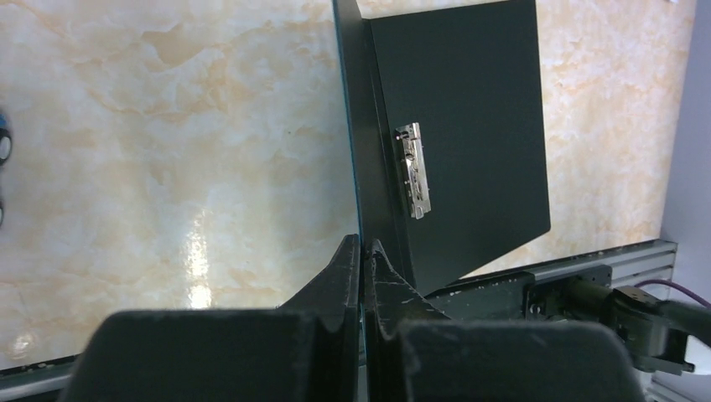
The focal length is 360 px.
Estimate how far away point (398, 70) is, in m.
0.367
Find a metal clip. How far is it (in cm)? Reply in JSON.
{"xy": [408, 136], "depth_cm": 37.6}
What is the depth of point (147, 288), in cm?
30.1
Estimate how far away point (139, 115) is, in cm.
27.9
